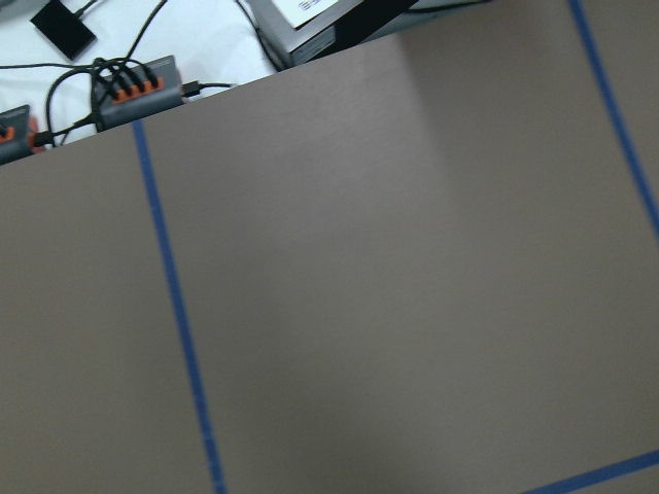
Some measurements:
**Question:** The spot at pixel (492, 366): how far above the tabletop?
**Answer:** 0.0 in

